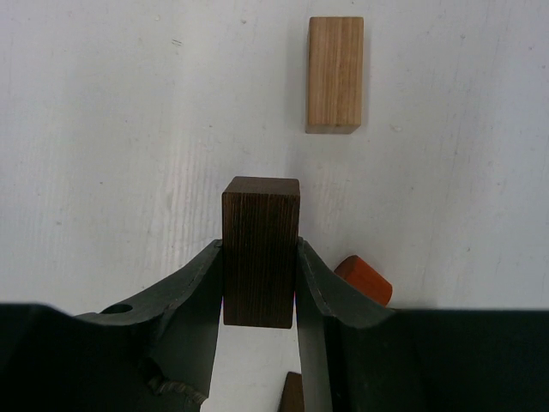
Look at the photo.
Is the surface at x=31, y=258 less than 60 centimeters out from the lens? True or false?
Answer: true
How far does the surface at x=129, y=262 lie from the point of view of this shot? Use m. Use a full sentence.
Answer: The surface at x=129, y=262 has a depth from the camera of 0.228 meters.
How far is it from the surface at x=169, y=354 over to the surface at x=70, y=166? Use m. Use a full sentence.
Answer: In the real scene, the surface at x=169, y=354 and the surface at x=70, y=166 are separated by 0.202 meters, point to point.
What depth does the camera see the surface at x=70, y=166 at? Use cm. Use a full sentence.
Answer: The surface at x=70, y=166 sits 22.5 centimeters from the camera.
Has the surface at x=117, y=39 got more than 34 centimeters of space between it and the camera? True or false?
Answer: false
